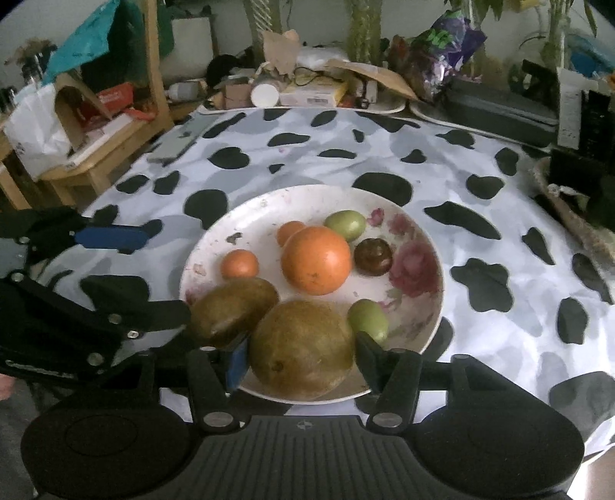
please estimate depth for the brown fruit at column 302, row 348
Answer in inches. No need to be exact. 4 inches.
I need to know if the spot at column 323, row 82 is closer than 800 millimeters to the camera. Yes.
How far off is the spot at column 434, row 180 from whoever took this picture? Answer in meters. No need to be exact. 0.31 meters.
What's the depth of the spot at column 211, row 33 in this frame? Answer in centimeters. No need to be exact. 80 centimeters.
